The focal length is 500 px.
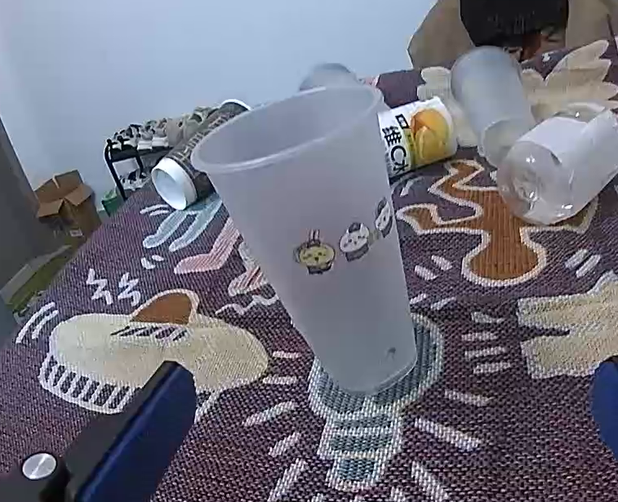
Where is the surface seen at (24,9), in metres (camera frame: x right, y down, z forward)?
(-1.563, -1.213, 2.122)

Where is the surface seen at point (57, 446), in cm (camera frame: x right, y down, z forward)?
(-18.3, 13.9, 30.7)

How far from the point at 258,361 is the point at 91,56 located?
2.368 m

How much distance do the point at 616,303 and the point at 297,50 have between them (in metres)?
1.883

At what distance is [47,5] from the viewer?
2.081 meters

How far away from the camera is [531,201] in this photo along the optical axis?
1.101ft

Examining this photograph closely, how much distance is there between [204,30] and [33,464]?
7.118ft

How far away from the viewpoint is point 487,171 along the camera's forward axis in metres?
0.436

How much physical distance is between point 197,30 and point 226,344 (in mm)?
1966

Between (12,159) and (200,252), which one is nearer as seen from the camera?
(200,252)

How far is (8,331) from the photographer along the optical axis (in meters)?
1.533

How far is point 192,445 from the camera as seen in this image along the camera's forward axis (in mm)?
277

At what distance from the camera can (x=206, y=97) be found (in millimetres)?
2152

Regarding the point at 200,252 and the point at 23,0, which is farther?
the point at 23,0

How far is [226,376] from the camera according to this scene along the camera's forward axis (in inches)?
12.53

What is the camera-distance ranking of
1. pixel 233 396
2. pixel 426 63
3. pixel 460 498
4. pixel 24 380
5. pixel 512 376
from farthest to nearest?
pixel 426 63 → pixel 24 380 → pixel 233 396 → pixel 512 376 → pixel 460 498

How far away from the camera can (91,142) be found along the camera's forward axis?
248.9 cm
